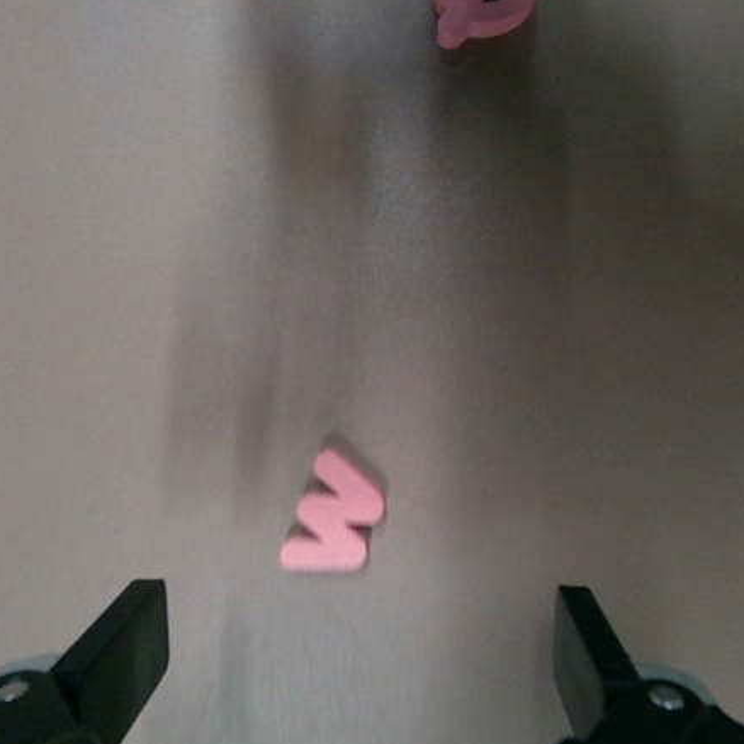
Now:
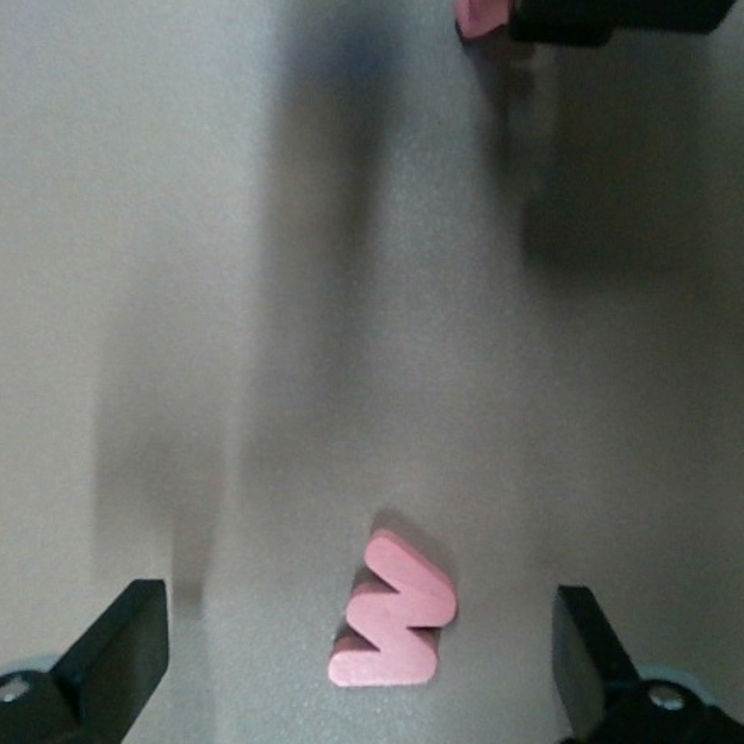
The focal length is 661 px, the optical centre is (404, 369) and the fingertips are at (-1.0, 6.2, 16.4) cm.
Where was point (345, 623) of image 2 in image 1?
[295, 519]
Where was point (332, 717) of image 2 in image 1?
[281, 596]
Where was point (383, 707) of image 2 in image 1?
[323, 589]
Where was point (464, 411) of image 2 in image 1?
[398, 358]
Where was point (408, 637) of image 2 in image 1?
[345, 533]
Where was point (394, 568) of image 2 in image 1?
[337, 477]
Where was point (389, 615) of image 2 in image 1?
[331, 514]
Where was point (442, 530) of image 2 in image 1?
[376, 451]
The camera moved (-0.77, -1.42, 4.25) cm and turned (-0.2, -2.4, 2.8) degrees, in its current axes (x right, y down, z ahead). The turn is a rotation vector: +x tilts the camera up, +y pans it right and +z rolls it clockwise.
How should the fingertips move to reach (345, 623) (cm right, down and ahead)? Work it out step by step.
Match in image 1: (295, 519)
Lens distortion: small
Corrected for the turn = (295, 519) rotated by (0.2, 2.4, -2.8) degrees = (331, 520)
Shift in y = 520 - 623 = -103 px
Pixels from centre = 520 - 369 = 151 px
Depth = (focal length × move down - pixels from centre × move ahead) / shift = (661 × (-1.42) - 151 × 4.25) / (-103) = (-938.62 - 641.75) / (-103) = -1580.37 / (-103) = 15.3 cm
Right of the camera = (x - centre x) × depth / focal length = (345 - 404) × 15.3 / 661 = -1.4 cm
Down from the camera = (y - centre y) × depth / focal length = (623 - 369) × 15.3 / 661 = 5.9 cm
From the fingertips = (right, down, depth) - fingertips = (-1.4, 5.9, 15.3) - (-1.0, 6.2, 16.4) = (-0.4, -0.3, -1.1) cm
Between the fingers? yes
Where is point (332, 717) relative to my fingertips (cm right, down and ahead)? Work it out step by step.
Match in image 1: (281, 596)
Lens distortion: small
Corrected for the turn = (281, 596) rotated by (0.2, 2.4, -2.8) degrees = (321, 597)
Shift in y = 597 - 717 = -120 px
Pixels from centre = 597 - 369 = 228 px
Depth = (focal length × move down - pixels from centre × move ahead) / shift = (661 × (-1.42) - 228 × 4.25) / (-120) = (-938.62 - 969) / (-120) = -1907.62 / (-120) = 15.9 cm
Right of the camera = (x - centre x) × depth / focal length = (332 - 404) × 15.9 / 661 = -1.7 cm
Down from the camera = (y - centre y) × depth / focal length = (717 - 369) × 15.9 / 661 = 8.4 cm
From the fingertips = (right, down, depth) - fingertips = (-1.7, 8.4, 15.9) - (-1.0, 6.2, 16.4) = (-0.7, 2.2, -0.5) cm
Between the fingers? no
